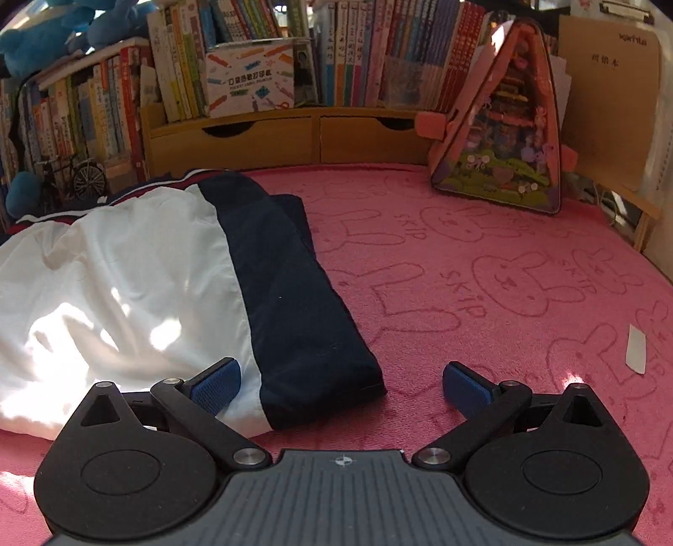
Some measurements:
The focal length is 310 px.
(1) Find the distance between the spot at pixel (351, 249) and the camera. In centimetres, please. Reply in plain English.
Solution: Seen from the camera, the spot at pixel (351, 249) lies at a depth of 24.8cm.
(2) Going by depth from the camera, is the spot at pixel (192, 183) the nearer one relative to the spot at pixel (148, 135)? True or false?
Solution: True
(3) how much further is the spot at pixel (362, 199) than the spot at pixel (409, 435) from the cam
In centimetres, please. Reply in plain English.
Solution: Along the viewing axis, the spot at pixel (362, 199) lies beyond the spot at pixel (409, 435) by 20.4cm.
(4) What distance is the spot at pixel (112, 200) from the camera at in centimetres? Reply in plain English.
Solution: The spot at pixel (112, 200) appears at a camera distance of 28.4cm.
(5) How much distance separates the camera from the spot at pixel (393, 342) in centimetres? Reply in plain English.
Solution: The estimated depth of the spot at pixel (393, 342) from the camera is 17.2cm.
